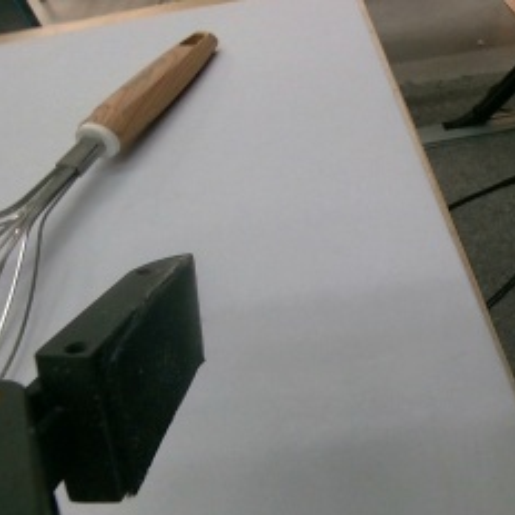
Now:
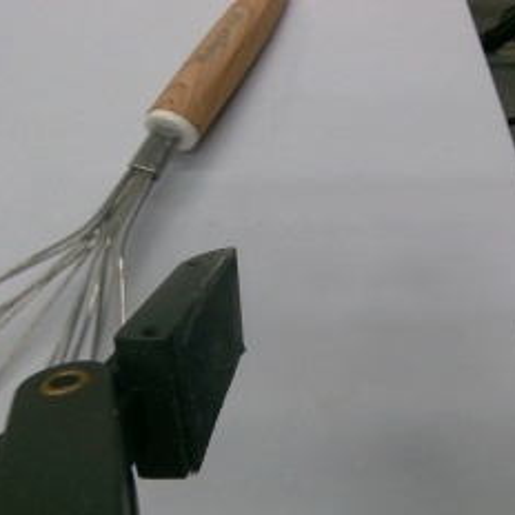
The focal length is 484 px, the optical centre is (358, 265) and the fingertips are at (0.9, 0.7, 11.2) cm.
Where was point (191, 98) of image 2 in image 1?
[112, 114]
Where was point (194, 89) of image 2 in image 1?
[115, 109]
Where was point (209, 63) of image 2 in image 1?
[132, 90]
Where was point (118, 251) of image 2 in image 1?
[33, 239]
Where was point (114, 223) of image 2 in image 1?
[30, 212]
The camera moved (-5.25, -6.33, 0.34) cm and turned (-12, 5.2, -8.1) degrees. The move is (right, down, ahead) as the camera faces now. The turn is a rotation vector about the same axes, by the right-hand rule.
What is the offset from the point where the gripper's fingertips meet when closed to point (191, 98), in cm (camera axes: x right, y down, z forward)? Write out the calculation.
In image 1: (112, 114)
Lens distortion: small
Corrected for the turn = (112, 114) rotated by (12, -5.2, 8.1) degrees = (59, -63)
Disparity in y = -63 − 98 = -161 px
Pixels from centre = -63 − 265 = -328 px
Depth = (focal length × move down − pixels from centre × move ahead) / disparity = (484 × (-6.33) − (-328) × 0.34) / (-161) = (-3063.72 − (-111.52)) / (-161) = -2952.2 / (-161) = 18.3 cm
Right of the camera = (x − centre x) × depth / focal length = (191 − 358) × 18.3 / 484 = -6.3 cm
Down from the camera = (y − centre y) × depth / focal length = (98 − 265) × 18.3 / 484 = -6.3 cm
Offset = (right, down, depth) − fingertips = (-6.3, -6.3, 18.3) − (0.9, 0.7, 11.2) = (-7.2, -7.0, 7.1) cm
Is that point where the fingertips would close? no
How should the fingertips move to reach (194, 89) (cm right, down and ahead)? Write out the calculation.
In image 1: (115, 109)
Lens distortion: small
Corrected for the turn = (115, 109) rotated by (12, -5.2, 8.1) degrees = (63, -69)
Disparity in y = -69 − 89 = -158 px
Pixels from centre = -69 − 265 = -334 px
Depth = (focal length × move down − pixels from centre × move ahead) / disparity = (484 × (-6.33) − (-334) × 0.34) / (-158) = (-3063.72 − (-113.56)) / (-158) = -2950.16 / (-158) = 18.7 cm
Right of the camera = (x − centre x) × depth / focal length = (194 − 358) × 18.7 / 484 = -6.3 cm
Down from the camera = (y − centre y) × depth / focal length = (89 − 265) × 18.7 / 484 = -6.8 cm
Offset = (right, down, depth) − fingertips = (-6.3, -6.8, 18.7) − (0.9, 0.7, 11.2) = (-7.2, -7.5, 7.5) cm
Is that point where the fingertips would close? no
